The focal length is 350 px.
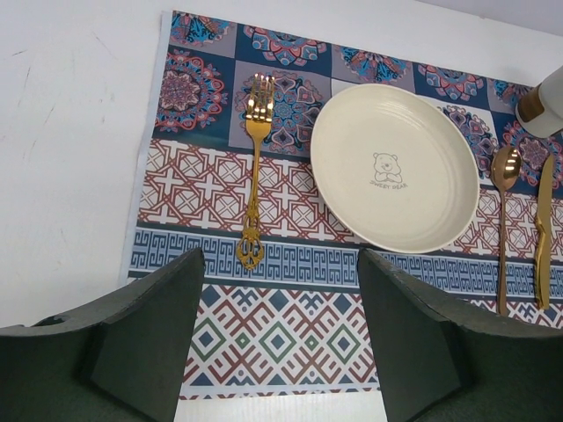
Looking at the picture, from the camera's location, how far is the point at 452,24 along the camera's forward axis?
510 mm

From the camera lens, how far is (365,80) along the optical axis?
431 mm

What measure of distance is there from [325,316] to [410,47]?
0.383m

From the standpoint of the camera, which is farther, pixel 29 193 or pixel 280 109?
pixel 280 109

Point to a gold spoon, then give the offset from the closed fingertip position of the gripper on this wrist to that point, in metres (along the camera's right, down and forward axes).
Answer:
[503, 229], offset (0.259, -0.001, 0.251)

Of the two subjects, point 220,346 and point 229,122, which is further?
point 229,122

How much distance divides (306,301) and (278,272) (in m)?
0.038

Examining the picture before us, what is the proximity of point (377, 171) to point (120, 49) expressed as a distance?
0.307 metres

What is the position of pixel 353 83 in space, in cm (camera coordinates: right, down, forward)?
(8.6, -16.4, 42.4)

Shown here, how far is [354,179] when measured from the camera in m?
0.371

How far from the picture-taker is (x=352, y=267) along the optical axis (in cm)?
34.1

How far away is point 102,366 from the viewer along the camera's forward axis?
0.068m

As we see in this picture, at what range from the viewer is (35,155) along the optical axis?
0.306 m

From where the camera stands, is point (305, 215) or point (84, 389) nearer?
point (84, 389)

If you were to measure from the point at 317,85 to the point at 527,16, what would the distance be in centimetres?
40.4

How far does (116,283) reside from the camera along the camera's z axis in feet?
0.940

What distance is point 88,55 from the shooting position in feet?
1.156

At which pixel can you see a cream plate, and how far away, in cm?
[395,167], 39.0 cm

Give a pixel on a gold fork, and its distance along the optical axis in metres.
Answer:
(256, 175), 0.347 metres

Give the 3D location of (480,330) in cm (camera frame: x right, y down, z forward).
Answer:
(3.6, 2.1, 6.2)
